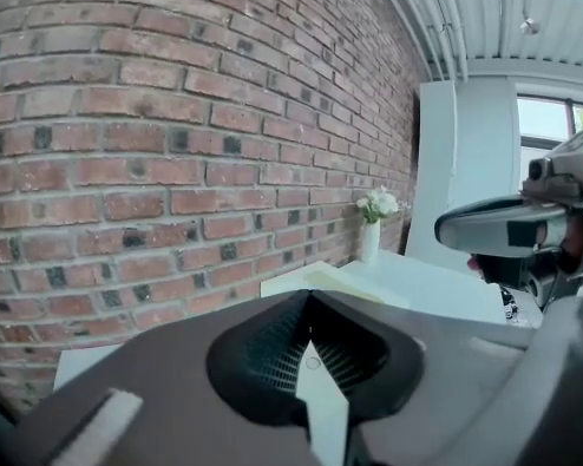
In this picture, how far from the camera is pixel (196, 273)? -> 37.2 centimeters
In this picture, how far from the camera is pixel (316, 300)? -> 10.4 centimeters
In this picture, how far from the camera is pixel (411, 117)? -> 96.5 centimeters
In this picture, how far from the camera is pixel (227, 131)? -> 32.4 centimeters
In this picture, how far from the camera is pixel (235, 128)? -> 33.1 centimeters
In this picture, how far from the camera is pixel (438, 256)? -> 105.0 centimeters
